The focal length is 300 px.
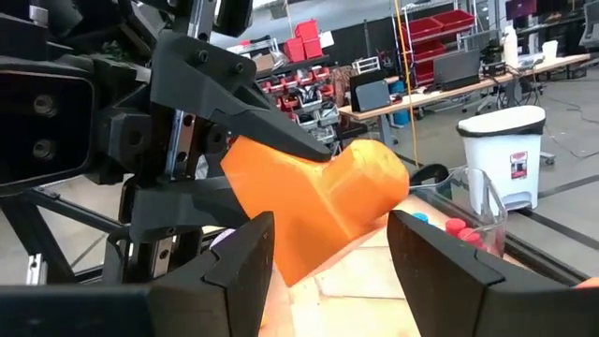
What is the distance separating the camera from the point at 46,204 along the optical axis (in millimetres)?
530

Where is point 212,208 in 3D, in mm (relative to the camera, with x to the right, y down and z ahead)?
(-40, 17, 135)

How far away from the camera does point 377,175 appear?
9.5cm

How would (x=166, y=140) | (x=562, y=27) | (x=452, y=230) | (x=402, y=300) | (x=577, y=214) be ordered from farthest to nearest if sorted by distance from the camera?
(x=562, y=27), (x=577, y=214), (x=452, y=230), (x=402, y=300), (x=166, y=140)

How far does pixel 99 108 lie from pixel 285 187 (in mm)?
98

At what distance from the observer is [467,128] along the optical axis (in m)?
1.816

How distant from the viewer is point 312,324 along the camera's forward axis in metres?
0.379

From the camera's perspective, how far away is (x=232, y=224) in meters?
0.134

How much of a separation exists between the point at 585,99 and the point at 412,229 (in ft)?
16.737

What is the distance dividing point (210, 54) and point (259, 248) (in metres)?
0.096

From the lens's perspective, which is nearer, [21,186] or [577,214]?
[21,186]

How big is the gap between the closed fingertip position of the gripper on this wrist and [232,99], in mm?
62

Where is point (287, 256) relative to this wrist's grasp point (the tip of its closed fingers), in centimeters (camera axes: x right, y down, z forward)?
(-1.6, 1.4, 0.3)

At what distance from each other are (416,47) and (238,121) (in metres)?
5.211

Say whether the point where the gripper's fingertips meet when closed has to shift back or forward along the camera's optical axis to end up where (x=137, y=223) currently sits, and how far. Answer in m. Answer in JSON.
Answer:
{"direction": "forward", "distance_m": 0.030}

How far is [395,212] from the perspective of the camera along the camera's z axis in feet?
0.330

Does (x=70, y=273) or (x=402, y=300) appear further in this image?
(x=70, y=273)

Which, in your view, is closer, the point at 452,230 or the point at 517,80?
the point at 452,230

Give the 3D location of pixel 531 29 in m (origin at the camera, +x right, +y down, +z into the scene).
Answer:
(3.425, -2.091, 4.429)

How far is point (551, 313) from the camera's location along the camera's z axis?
0.142ft

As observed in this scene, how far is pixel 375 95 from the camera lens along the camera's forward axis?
7.213 ft

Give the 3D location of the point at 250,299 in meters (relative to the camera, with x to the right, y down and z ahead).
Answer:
(-0.013, 0.032, 0.075)

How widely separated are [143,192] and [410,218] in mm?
114

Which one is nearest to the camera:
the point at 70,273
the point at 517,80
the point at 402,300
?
the point at 402,300

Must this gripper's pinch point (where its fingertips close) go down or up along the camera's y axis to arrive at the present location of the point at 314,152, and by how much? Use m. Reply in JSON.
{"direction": "up", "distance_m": 0.025}

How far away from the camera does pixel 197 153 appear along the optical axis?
16.8 cm

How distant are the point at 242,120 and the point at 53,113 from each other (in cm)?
7.7
